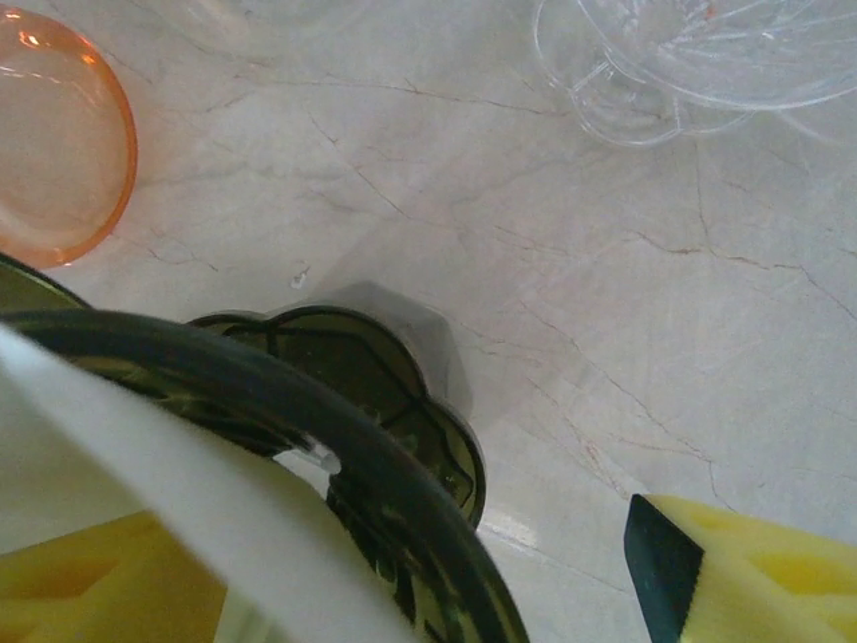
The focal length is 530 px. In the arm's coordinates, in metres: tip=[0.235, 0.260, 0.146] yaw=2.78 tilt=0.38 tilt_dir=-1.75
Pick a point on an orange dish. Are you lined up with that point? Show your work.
Orange dish: pixel (54, 148)
Where the gripper would land: (451, 379)
Error right in the image ≈ -0.175 m
Error up in the image ≈ 0.103 m
Image right, in the arm's axes = (cos(yaw), sin(yaw)) = (cos(2.78), sin(2.78)) = (-0.935, 0.354)
Image up, in the arm's axes = (-sin(yaw), cos(yaw)) = (-0.354, -0.935)
Move = error right * image right + error up * image up = -0.175 * (-0.935, 0.354) + 0.103 * (-0.354, -0.935) = (0.127, -0.158) m
Goal = tip + move = (0.235, 0.260) + (0.127, -0.158) = (0.362, 0.102) m
Length of the move = sqrt(0.127^2 + (-0.158)^2) = 0.203 m
Lined up (within 0.02 m)? 0.203 >= 0.02, so no
